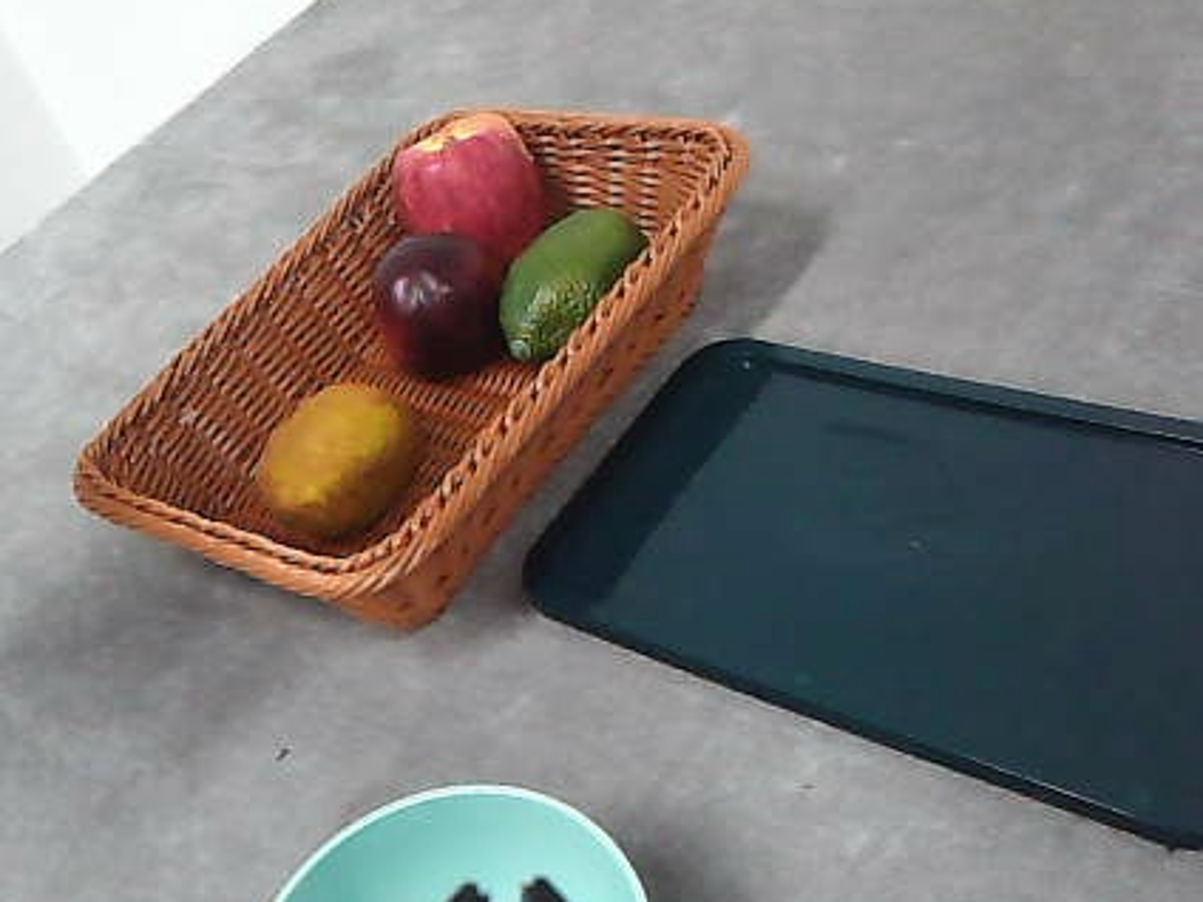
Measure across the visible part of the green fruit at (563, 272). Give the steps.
Actual size ≈ 7.2 cm
Edge pixels: (508, 339), (616, 211)
Apparent size = sqrt((616 - 508)^2 + (339 - 211)^2) = 167 px
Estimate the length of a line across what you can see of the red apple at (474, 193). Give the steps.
Actual size ≈ 6.5 cm
Edge pixels: (408, 231), (532, 162)
Apparent size = sqrt((532 - 408)^2 + (231 - 162)^2) = 142 px
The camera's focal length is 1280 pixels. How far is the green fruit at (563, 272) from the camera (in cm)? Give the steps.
Depth = focal length * actual size / apparent size = 1280 * 7.2 / 167 = 55.2 cm
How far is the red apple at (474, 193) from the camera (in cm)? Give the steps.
Depth = focal length * actual size / apparent size = 1280 * 6.5 / 142 = 58.6 cm
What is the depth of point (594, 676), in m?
0.467
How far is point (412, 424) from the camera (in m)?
0.533
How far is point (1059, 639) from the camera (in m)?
0.415
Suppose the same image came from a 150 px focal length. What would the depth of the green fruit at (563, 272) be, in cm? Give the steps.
Depth = focal length * actual size / apparent size = 150 * 7.2 / 167 = 6.5 cm
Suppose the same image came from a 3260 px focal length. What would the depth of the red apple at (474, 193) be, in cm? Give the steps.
Depth = focal length * actual size / apparent size = 3260 * 6.5 / 142 = 149.2 cm
